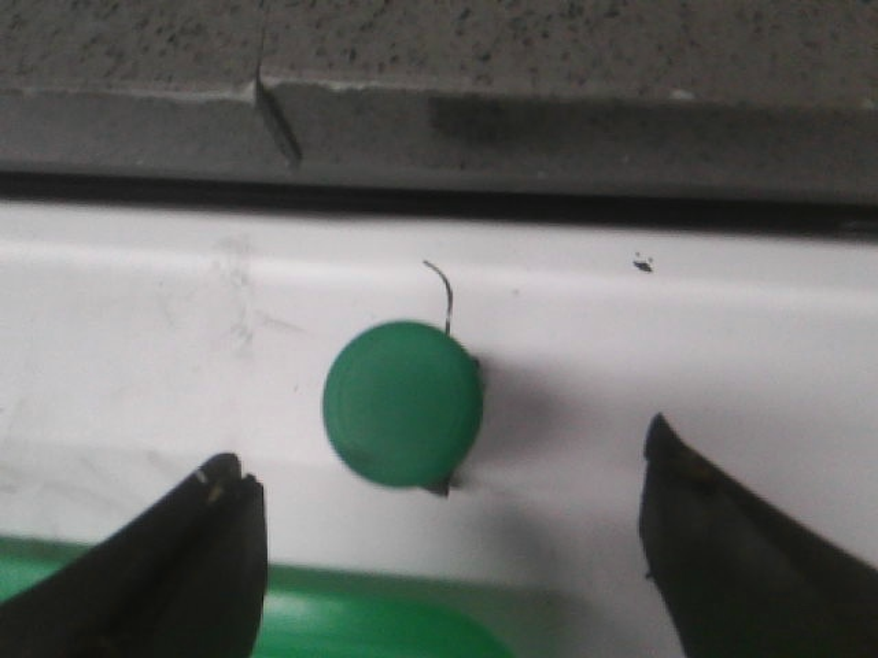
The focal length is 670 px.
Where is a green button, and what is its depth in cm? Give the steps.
Pixel: (404, 390)
Opposite edges: (401, 322), (401, 485)
Span in pixels = 485 - 322 = 163 px
Actual span: about 3.8 cm
Distance from the camera = focal length * actual span / span in pixels = 670 * 3.8 / 163 = 15.6 cm
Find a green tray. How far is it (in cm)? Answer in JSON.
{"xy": [312, 620], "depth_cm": 18.3}
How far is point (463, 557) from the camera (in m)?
0.21
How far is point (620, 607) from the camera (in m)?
0.21
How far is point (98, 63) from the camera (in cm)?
16.2
